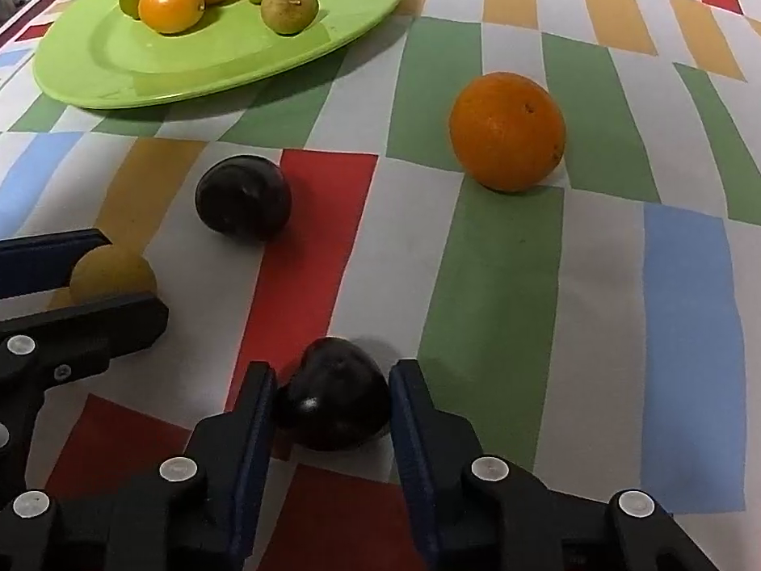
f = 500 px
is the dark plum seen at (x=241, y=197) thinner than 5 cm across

yes

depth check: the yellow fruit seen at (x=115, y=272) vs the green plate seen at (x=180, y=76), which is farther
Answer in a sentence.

Of the pair the yellow fruit seen at (x=115, y=272) and the green plate seen at (x=180, y=76), the one farther out is the green plate.

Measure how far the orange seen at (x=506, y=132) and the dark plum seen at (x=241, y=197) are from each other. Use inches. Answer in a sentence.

Taking depth into account, the orange seen at (x=506, y=132) and the dark plum seen at (x=241, y=197) are 3.3 in apart.

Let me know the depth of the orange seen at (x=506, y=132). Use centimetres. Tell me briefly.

The depth of the orange seen at (x=506, y=132) is 14.6 cm.

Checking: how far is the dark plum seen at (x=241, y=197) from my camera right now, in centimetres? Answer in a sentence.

From where the picture was taken, the dark plum seen at (x=241, y=197) is about 14.7 cm away.

